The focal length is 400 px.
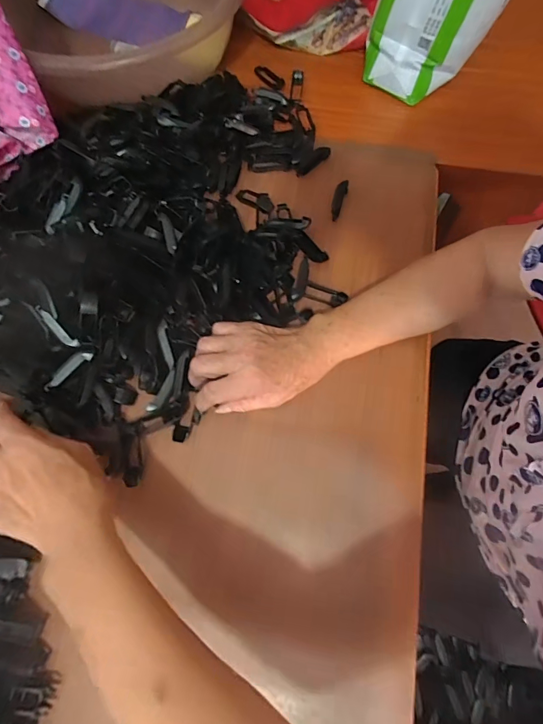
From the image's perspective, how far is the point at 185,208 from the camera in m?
0.45

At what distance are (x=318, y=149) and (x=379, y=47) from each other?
0.584 feet

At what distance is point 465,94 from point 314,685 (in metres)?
0.74

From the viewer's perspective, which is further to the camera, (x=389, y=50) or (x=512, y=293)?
(x=389, y=50)

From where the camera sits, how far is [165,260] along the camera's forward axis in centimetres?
42.3

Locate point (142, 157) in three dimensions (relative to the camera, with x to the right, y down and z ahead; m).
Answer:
(-0.146, -0.242, 0.442)

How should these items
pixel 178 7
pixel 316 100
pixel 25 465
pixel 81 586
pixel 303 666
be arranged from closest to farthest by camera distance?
1. pixel 81 586
2. pixel 25 465
3. pixel 303 666
4. pixel 316 100
5. pixel 178 7

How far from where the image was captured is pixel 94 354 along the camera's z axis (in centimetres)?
40.7

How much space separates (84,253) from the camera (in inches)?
15.54

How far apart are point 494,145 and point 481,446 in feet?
1.34

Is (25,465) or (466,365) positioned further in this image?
(466,365)

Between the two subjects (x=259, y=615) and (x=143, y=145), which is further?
(x=143, y=145)

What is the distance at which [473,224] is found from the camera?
2.147 feet

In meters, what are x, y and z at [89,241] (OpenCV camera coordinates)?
(-0.178, -0.126, 0.398)

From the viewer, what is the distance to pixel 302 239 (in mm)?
446

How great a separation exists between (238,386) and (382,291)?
0.574 ft

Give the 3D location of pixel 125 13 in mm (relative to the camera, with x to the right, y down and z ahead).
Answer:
(-239, -582, 598)

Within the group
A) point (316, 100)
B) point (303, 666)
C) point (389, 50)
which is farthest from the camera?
point (316, 100)

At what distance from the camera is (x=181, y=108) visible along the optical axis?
47.3 centimetres

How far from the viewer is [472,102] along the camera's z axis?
1.747ft

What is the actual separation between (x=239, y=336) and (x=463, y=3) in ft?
1.54

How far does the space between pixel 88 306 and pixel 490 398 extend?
46.0 cm

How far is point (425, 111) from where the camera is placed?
525mm
